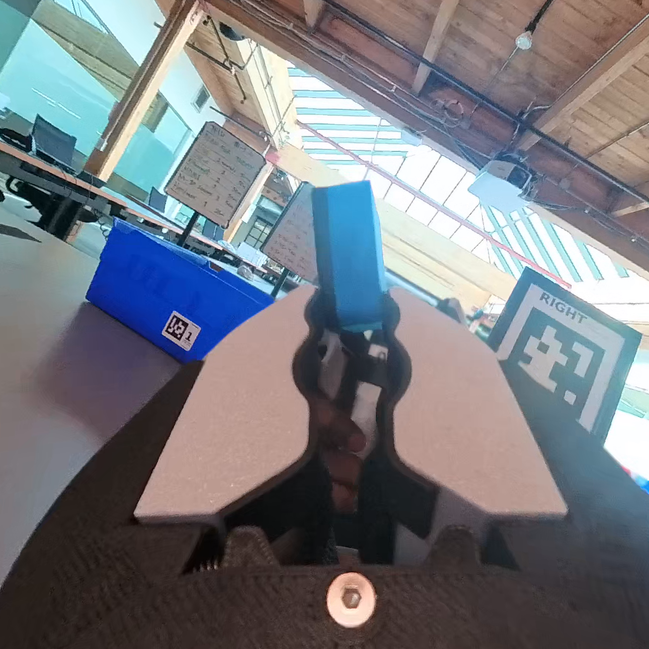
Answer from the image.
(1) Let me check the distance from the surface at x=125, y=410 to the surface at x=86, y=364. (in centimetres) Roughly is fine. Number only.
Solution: 7
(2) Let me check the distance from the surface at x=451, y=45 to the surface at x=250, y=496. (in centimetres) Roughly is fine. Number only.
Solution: 449
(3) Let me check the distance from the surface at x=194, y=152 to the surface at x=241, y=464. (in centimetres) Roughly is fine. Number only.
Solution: 166
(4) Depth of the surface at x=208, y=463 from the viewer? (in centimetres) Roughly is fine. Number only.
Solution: 7
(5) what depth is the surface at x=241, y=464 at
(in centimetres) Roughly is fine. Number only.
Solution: 7
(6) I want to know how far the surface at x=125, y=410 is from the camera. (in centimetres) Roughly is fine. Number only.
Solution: 30
